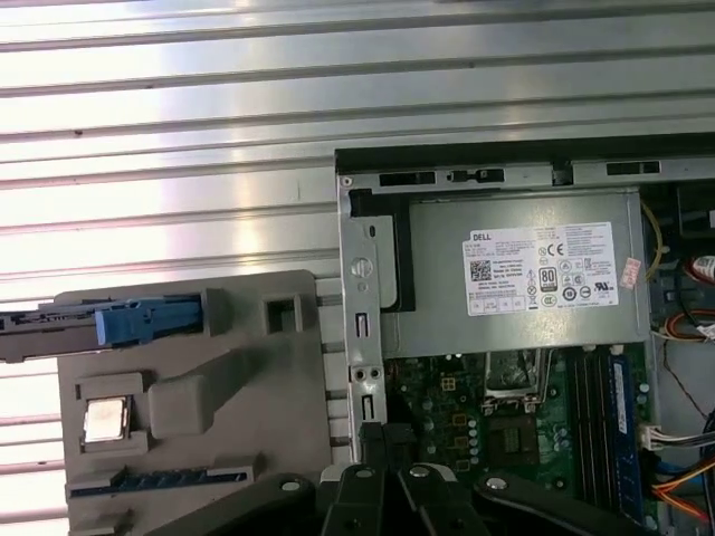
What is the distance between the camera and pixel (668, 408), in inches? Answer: 15in
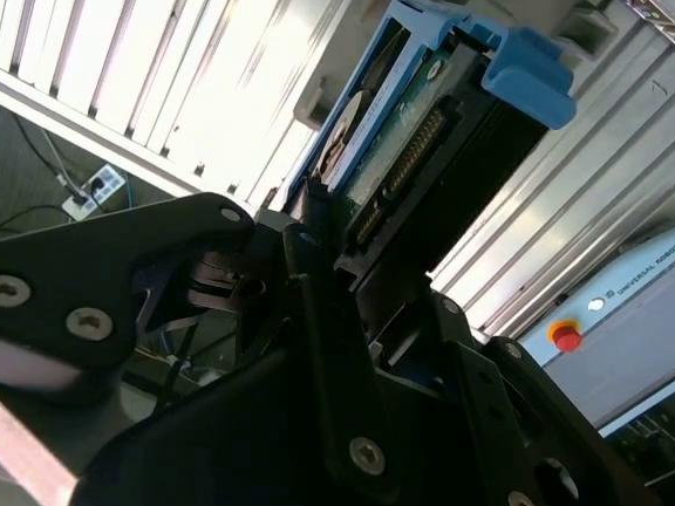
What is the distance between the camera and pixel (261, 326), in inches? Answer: 4in
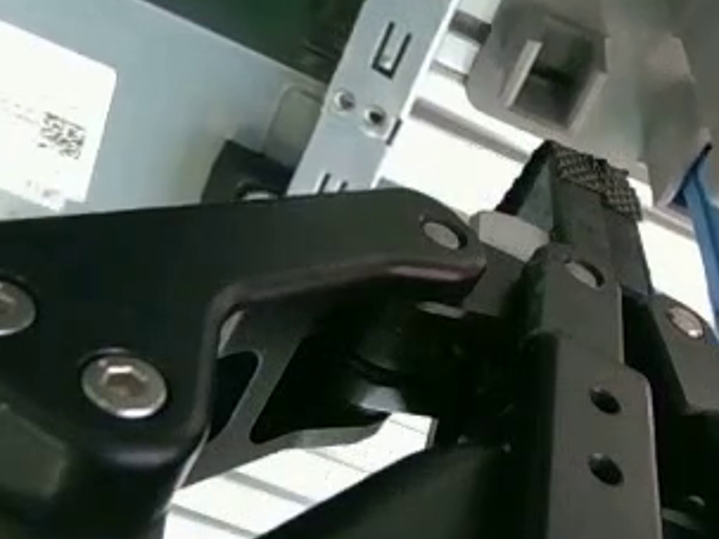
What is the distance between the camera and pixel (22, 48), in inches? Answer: 9in
